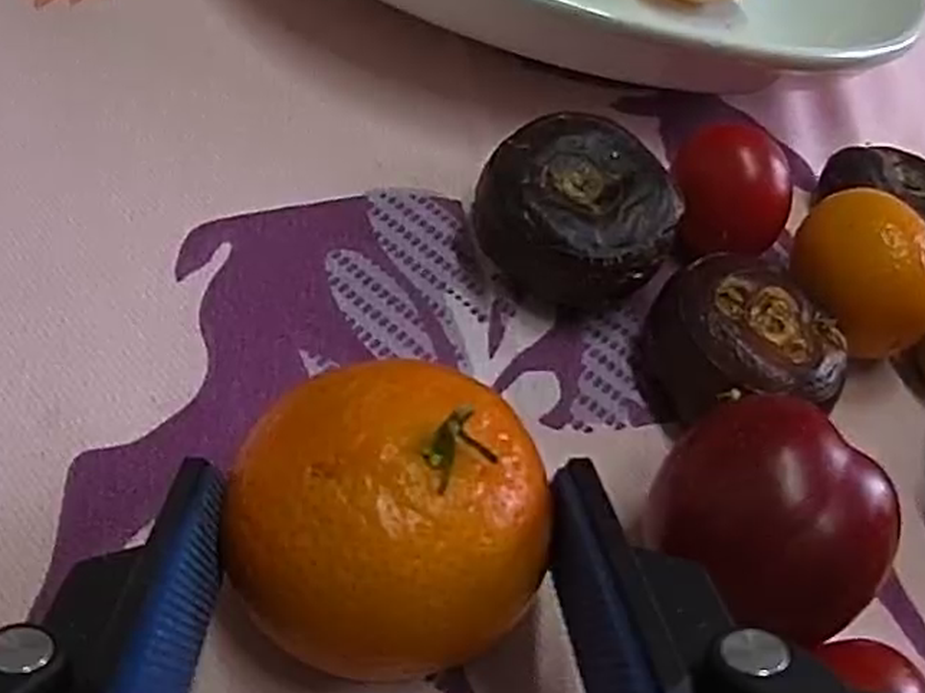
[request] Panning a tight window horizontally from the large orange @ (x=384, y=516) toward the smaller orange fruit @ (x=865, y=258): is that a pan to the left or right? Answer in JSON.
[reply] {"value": "right"}
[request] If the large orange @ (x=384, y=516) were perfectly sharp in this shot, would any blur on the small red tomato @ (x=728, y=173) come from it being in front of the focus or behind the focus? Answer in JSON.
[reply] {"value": "behind the focus"}
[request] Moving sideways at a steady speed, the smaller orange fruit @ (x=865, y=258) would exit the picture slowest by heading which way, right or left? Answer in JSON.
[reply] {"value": "left"}
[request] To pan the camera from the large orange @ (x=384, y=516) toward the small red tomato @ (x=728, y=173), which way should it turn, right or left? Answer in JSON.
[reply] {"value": "right"}
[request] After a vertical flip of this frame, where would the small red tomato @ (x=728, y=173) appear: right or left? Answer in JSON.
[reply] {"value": "right"}
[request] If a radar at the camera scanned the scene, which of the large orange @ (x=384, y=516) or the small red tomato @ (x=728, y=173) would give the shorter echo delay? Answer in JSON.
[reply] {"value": "the large orange"}
